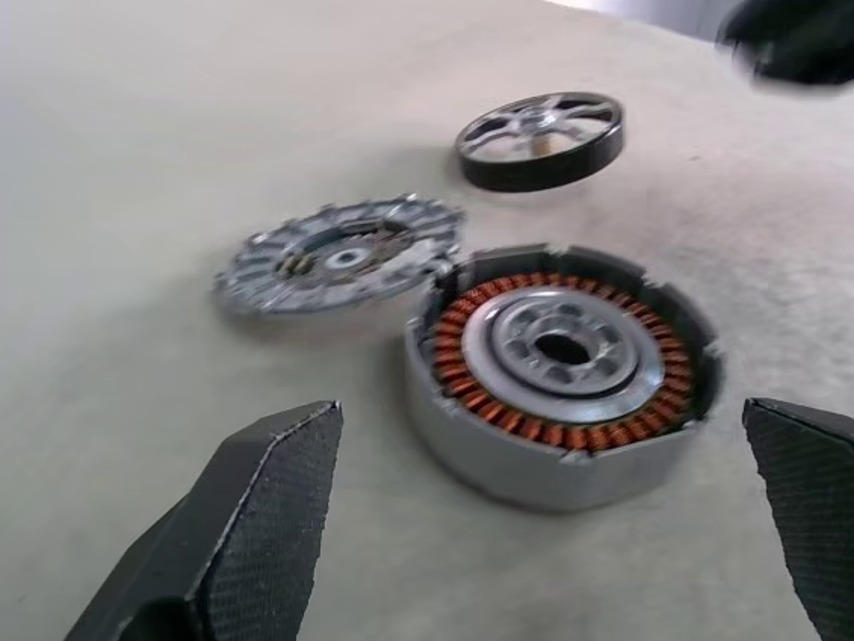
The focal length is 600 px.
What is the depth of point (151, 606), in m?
0.055
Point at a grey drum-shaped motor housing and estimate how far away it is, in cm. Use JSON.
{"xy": [532, 475], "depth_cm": 12.5}
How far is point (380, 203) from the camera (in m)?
0.215
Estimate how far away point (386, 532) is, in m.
0.130
